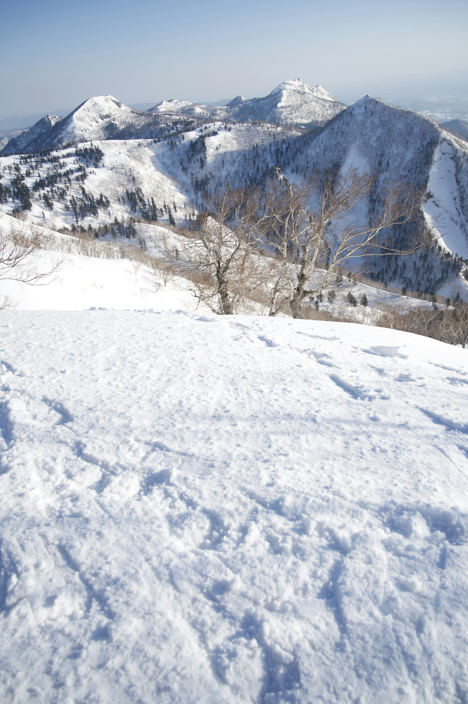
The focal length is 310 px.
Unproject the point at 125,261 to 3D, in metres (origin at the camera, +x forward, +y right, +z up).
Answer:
(35.91, -12.74, 10.66)

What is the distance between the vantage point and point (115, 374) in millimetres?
4602

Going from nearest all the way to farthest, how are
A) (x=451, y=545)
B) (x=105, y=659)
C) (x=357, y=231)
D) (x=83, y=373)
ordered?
(x=105, y=659)
(x=451, y=545)
(x=83, y=373)
(x=357, y=231)

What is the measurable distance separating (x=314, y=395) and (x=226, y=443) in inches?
62.4

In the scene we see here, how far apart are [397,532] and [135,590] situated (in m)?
2.08

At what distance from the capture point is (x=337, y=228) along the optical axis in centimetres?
1317

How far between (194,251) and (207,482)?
1446 centimetres

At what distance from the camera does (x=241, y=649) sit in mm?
1896

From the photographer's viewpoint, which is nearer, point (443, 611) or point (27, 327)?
point (443, 611)

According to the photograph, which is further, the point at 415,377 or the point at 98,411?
the point at 415,377

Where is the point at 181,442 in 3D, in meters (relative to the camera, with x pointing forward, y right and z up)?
(3.40, -0.58, -1.00)

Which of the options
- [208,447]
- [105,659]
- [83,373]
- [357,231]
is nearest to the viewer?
[105,659]

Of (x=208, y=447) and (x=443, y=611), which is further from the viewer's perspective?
(x=208, y=447)

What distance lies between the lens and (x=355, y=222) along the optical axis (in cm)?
1224

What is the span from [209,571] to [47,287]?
77.9 ft

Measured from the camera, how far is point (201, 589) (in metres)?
2.16

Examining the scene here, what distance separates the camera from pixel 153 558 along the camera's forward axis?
2.33 meters

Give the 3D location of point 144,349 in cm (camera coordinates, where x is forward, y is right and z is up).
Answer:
(539, -159, 5)

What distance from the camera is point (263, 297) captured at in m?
23.1

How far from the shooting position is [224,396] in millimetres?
4199

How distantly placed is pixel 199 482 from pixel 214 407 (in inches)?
46.8

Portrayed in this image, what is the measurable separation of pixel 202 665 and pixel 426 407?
12.4 ft

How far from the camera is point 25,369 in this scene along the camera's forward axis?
4715mm
